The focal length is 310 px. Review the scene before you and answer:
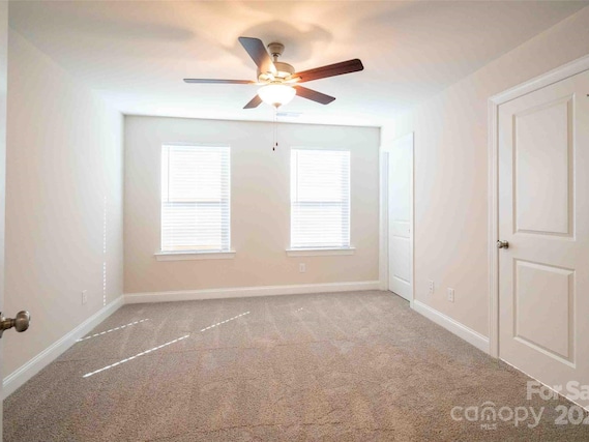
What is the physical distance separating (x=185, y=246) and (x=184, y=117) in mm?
1762

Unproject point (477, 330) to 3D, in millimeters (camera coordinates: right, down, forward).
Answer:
(1657, 991, 2797)

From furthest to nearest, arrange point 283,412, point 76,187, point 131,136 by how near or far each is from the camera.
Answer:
1. point 131,136
2. point 76,187
3. point 283,412

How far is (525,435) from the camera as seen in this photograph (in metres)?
1.70

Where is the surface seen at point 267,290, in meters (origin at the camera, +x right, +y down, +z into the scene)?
(-0.38, 1.00, 4.52)

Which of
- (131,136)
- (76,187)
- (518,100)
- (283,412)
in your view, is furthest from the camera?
(131,136)

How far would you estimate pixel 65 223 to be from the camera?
113 inches

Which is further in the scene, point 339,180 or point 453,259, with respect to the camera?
point 339,180

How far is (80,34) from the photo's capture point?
228 cm

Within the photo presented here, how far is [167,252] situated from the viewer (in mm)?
4295

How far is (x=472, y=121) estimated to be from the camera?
2848 millimetres

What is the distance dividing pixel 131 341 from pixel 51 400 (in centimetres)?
93

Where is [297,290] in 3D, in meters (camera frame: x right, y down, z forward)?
(0.05, 1.01, 4.59)

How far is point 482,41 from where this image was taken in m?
2.30

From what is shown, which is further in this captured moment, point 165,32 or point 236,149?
point 236,149

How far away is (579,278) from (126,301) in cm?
466

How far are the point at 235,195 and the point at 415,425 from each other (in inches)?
135

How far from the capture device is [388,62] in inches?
104

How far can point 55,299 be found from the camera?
8.89 ft

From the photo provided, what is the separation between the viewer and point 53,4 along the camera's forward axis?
1.96 meters

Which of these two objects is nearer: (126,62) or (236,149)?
(126,62)

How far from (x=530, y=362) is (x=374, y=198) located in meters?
2.93

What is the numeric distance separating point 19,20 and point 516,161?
11.9ft
